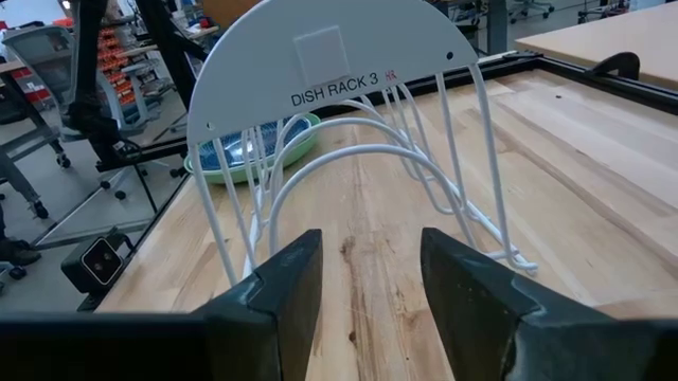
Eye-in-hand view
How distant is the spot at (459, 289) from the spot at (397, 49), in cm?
14.7 cm.

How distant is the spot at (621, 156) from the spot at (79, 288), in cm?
63.2 cm.

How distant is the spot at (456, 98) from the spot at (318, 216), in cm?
41.4 cm.

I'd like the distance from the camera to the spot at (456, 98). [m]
0.670 m.

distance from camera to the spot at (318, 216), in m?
0.424 m.

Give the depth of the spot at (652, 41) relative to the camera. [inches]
27.1 in.

